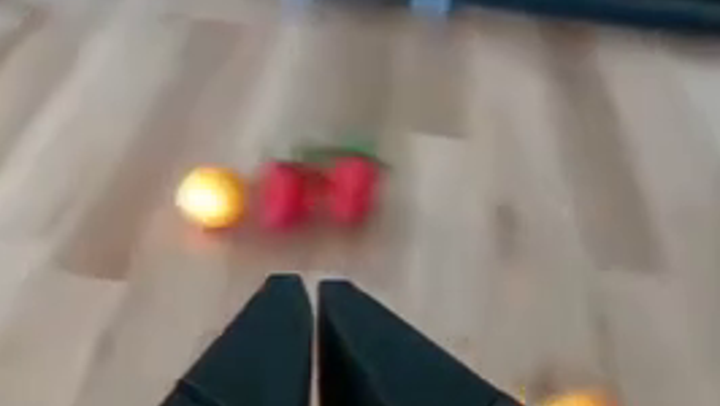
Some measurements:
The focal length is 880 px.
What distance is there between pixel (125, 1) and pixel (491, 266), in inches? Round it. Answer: Approximately 14 in.
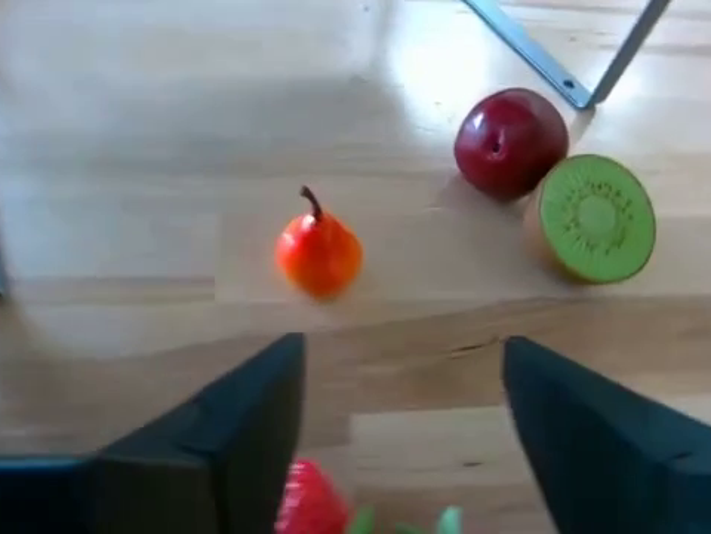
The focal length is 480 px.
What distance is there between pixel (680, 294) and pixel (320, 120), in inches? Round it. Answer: Approximately 7 in.
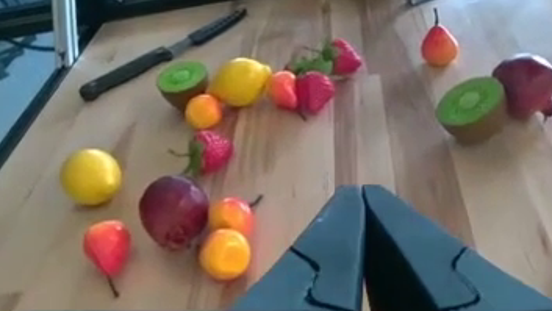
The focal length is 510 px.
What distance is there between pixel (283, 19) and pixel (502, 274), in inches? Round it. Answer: Approximately 21 in.
